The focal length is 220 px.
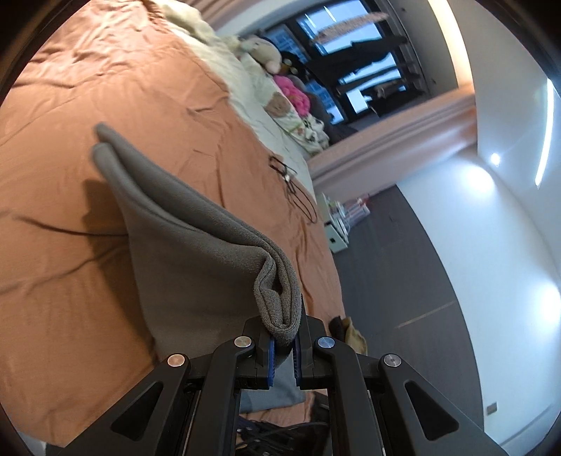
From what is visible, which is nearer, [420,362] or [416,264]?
[420,362]

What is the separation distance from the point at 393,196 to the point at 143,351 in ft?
7.271

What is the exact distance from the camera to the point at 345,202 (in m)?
2.018

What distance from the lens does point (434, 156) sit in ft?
5.340

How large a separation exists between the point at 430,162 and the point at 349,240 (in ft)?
3.906

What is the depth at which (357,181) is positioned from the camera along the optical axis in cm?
184.4

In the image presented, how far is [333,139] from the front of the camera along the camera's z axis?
1.829m

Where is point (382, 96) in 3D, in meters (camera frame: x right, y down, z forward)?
(0.957, -1.401, 1.560)

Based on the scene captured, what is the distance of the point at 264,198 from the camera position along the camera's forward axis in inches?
27.86

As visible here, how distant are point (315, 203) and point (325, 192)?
759mm

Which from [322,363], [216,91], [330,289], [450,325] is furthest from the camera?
[450,325]

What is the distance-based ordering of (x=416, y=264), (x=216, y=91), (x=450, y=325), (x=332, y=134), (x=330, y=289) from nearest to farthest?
(x=216, y=91)
(x=330, y=289)
(x=450, y=325)
(x=416, y=264)
(x=332, y=134)

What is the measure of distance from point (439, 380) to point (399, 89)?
2554 mm

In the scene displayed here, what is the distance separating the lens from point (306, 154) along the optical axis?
1.747m

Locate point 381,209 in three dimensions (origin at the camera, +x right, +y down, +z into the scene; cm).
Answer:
(96.3, -32.1, 193.8)

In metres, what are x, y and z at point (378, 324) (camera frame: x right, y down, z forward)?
(0.736, 0.630, 1.458)

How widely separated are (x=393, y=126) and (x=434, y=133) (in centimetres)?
47.2

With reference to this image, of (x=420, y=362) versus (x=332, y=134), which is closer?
(x=420, y=362)

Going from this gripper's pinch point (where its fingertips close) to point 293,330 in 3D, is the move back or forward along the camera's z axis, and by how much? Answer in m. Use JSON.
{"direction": "back", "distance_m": 0.045}

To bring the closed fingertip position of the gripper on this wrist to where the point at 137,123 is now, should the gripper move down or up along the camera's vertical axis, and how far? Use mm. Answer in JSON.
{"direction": "up", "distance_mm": 293}

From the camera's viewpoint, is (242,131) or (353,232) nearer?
(242,131)

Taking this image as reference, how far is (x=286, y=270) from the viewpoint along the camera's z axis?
107 mm

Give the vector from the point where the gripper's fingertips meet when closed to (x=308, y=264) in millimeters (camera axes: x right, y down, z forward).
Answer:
(98, 48, 681)

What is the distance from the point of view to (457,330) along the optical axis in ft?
3.478

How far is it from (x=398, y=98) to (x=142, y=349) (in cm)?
243.1

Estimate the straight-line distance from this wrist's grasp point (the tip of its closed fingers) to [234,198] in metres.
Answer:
0.479

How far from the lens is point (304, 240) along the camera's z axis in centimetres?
83.7
